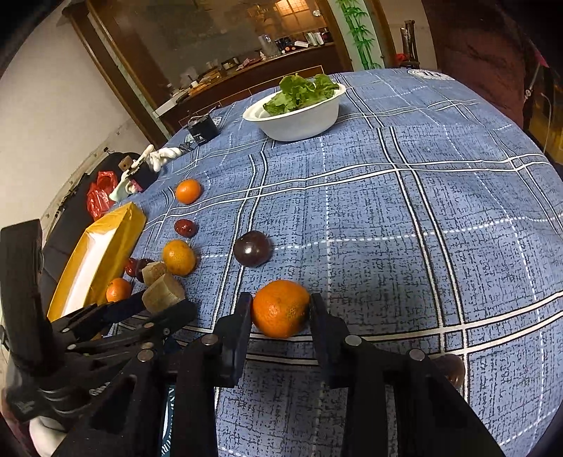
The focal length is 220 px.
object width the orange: 2.8 cm
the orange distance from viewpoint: 10.2 cm
